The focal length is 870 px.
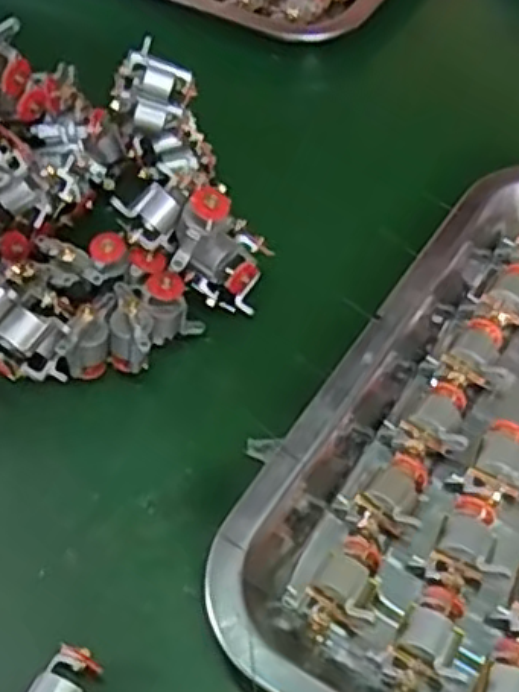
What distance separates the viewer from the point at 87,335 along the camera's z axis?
1.077 ft

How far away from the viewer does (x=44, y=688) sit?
0.866 ft

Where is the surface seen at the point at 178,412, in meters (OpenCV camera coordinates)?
(-0.031, 0.026, 0.339)

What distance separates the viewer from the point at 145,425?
0.335 meters

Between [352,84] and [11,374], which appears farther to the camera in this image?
[352,84]

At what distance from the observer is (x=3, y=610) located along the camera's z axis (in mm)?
290

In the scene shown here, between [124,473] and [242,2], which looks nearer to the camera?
[124,473]

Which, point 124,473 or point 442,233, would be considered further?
point 442,233

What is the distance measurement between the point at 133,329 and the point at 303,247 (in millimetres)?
94

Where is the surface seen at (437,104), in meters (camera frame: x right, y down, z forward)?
(0.096, -0.131, 0.464)

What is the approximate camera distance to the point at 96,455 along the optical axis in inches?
12.81

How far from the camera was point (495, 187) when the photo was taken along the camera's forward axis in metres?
0.381

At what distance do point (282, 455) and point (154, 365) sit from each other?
0.241 ft

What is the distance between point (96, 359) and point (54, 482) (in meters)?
0.050

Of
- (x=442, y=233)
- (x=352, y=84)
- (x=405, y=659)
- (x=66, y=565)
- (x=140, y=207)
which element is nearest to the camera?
(x=405, y=659)

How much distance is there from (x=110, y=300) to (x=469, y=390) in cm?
14.3

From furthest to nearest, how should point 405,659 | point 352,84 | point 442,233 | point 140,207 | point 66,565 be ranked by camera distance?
point 352,84, point 442,233, point 140,207, point 66,565, point 405,659

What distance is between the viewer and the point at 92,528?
0.308 meters

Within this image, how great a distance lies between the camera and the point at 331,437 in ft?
1.055

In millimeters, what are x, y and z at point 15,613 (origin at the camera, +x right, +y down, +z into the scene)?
(-80, 88, 290)

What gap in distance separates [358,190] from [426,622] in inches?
8.17

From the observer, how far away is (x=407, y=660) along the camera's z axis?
0.268 meters

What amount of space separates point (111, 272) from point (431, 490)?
0.151 meters
